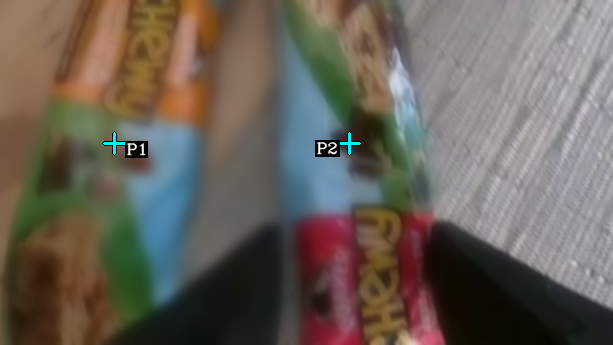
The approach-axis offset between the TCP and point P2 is 0.8 centimeters.
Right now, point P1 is 5.8 centimeters from the gripper tips.
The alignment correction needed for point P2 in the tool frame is 0.1 centimeters left and 2.0 centimeters up.
